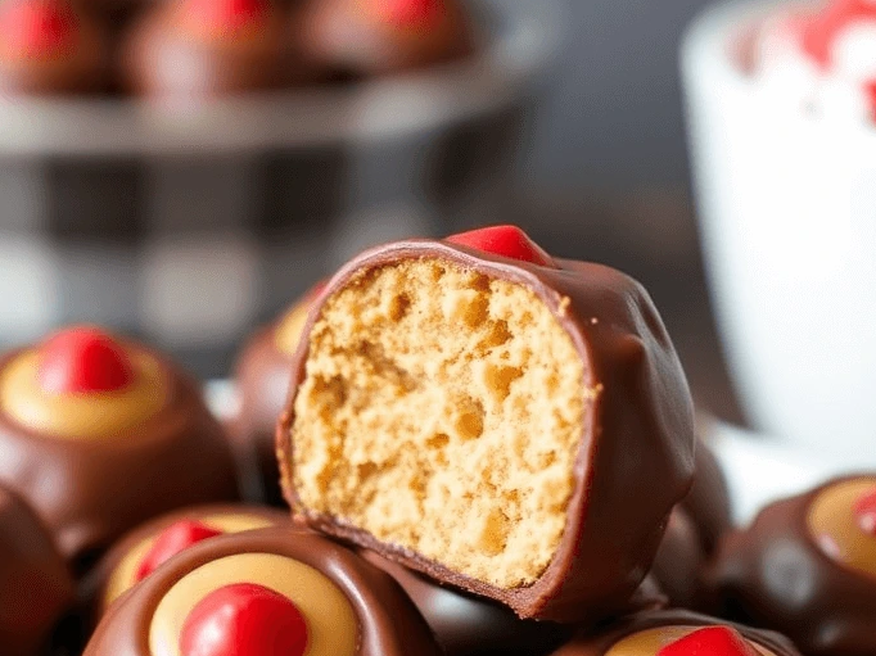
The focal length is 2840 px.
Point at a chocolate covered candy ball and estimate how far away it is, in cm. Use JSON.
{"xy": [491, 420], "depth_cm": 24.2}
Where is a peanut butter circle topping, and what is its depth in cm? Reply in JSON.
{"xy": [242, 632], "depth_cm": 22.7}
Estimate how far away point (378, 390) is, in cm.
24.9
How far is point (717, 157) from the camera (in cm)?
35.3
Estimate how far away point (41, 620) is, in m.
0.25
